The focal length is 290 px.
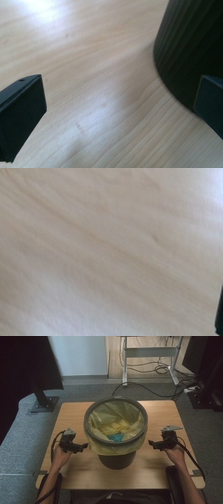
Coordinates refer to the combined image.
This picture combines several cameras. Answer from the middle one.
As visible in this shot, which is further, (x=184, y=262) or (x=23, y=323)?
(x=184, y=262)

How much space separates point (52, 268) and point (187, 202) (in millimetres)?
122

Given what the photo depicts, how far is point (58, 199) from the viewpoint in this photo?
0.770 ft

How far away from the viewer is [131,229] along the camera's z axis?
228 mm

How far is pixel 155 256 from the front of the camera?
217 mm

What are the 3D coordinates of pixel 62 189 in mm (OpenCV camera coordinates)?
(-41, -52, 242)

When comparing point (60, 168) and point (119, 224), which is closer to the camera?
point (119, 224)

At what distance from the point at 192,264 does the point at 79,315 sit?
0.087 meters

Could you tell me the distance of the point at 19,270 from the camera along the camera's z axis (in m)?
0.195

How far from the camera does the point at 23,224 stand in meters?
0.217

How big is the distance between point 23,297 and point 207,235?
14.0cm

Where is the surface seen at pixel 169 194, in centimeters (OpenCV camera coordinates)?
(4.5, -4.6, 25.3)

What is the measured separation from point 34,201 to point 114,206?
0.064 meters

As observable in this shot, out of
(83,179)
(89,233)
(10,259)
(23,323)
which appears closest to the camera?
(23,323)

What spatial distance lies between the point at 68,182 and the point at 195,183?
10.5cm

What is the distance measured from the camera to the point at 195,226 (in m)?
0.237

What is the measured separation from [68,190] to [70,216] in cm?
2.8

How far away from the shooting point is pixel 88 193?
0.796ft

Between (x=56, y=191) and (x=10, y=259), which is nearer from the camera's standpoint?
(x=10, y=259)

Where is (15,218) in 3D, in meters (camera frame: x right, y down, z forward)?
(-0.074, -0.026, 0.219)

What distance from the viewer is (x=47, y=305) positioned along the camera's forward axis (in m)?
0.184

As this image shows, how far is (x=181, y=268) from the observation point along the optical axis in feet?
0.704

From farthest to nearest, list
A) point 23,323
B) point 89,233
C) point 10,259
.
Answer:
1. point 89,233
2. point 10,259
3. point 23,323
